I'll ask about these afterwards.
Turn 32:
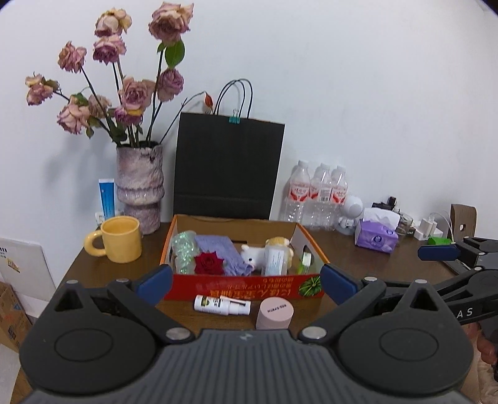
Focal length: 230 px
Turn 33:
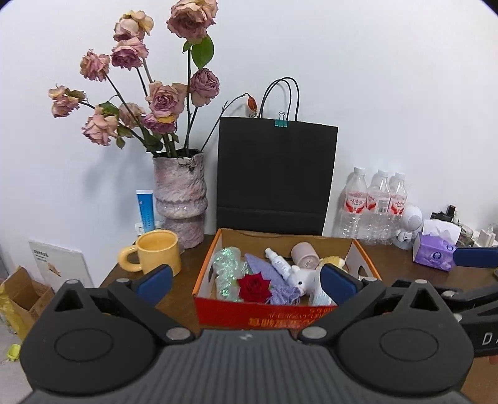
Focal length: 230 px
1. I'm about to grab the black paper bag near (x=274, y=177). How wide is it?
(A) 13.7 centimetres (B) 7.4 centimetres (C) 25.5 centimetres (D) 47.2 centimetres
(C) 25.5 centimetres
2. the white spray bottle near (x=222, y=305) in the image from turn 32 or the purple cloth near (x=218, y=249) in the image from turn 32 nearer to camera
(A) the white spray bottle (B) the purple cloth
(A) the white spray bottle
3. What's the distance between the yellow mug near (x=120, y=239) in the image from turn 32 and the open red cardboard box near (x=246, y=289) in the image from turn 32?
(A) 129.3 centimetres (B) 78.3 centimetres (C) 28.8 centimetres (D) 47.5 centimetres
(C) 28.8 centimetres
